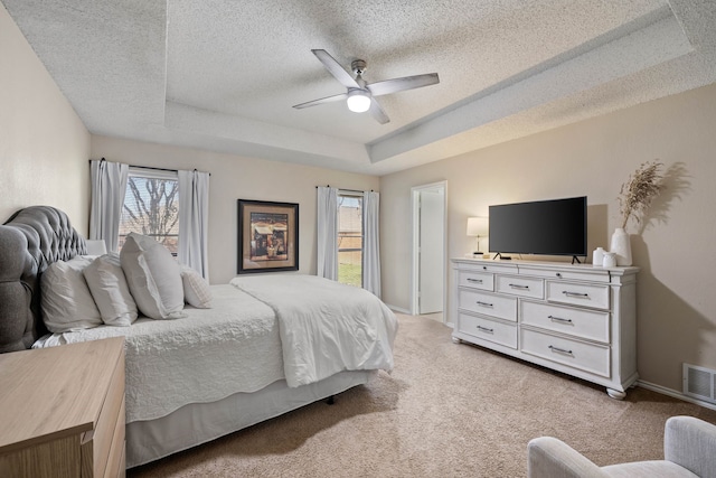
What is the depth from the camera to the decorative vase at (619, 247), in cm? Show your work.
Edges: (618, 227), (622, 266)
True span across the view ≈ 33.6 cm
Apparent span = √((622 - 618)² + (266 - 227)²) = 39 px
Focal length ≈ 310 px
Distance from the camera = focal length × true span / apparent span = 310 × 33.6 / 39 = 267.1 cm
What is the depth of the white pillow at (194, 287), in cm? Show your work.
Edges: (192, 268), (198, 308)
True span across the view ≈ 28.4 cm
Apparent span = √((198 - 192)² + (308 - 268)²) = 40 px
Distance from the camera = focal length × true span / apparent span = 310 × 28.4 / 40 = 220.1 cm
